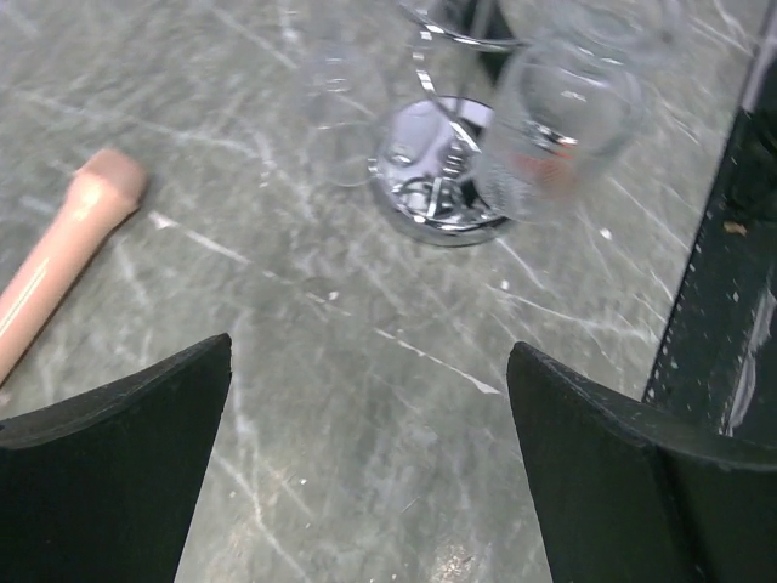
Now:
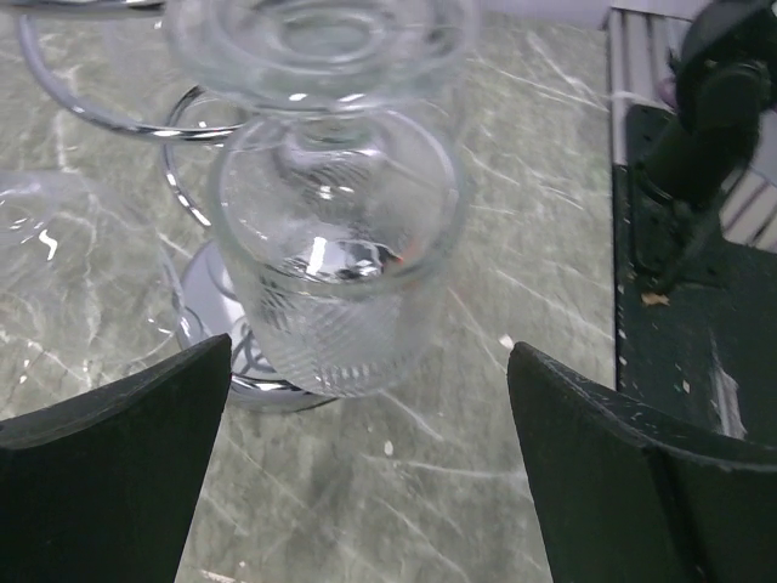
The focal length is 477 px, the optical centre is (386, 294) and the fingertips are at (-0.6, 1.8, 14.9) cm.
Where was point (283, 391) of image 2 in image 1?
[441, 230]
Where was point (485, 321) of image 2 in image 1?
[592, 214]
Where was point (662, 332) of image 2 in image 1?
[731, 254]
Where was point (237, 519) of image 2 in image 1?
[399, 304]
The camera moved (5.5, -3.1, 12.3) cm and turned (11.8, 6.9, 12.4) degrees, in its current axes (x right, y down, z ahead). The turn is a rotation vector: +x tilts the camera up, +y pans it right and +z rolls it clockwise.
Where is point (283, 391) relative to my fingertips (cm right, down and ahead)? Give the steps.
In image 1: (441, 230)
Lens distortion: small
With the camera's turn undone = (441, 230) rotated by (-11.8, -6.9, -12.4) degrees = (379, 324)
Parallax in x = 379 − 283 = 96 px
Pixels from centre = 379 − 386 = -7 px
Depth = (focal length × move right − pixels from centre × move ahead) / parallax = (477 × 5.5 − (-7) × 12.3) / 96 = (2623.5 − (-86.1)) / 96 = 2709.6 / 96 = 28.2 cm
Right of the camera = (x − centre x) × depth / focal length = (283 − 386) × 28.2 / 477 = -6.1 cm
Down from the camera = (y − centre y) × depth / focal length = (391 − 294) × 28.2 / 477 = 5.7 cm
Offset = (right, down, depth) − fingertips = (-6.1, 5.7, 28.2) − (-0.6, 1.8, 14.9) = (-5.5, 3.9, 13.3) cm
Would closing now pinch that exact spot? no
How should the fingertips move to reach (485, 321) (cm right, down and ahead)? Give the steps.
In image 1: (592, 214)
Lens distortion: small
With the camera's turn undone = (592, 214) rotated by (-11.8, -6.9, -12.4) degrees = (514, 280)
Parallax in y = 280 − 321 = -41 px
Pixels from centre = 280 − 294 = -14 px
Depth = (focal length × move down − pixels from centre × move ahead) / parallax = (477 × (-3.1) − (-14) × 12.3) / (-41) = (-1478.7 − (-172.2)) / (-41) = -1306.5 / (-41) = 31.9 cm
Right of the camera = (x − centre x) × depth / focal length = (485 − 386) × 31.9 / 477 = 6.6 cm
Down from the camera = (y − centre y) × depth / focal length = (321 − 294) × 31.9 / 477 = 1.8 cm
Offset = (right, down, depth) − fingertips = (6.6, 1.8, 31.9) − (-0.6, 1.8, 14.9) = (7.2, 0.0, 17.0) cm
Would closing now pinch that exact spot? no
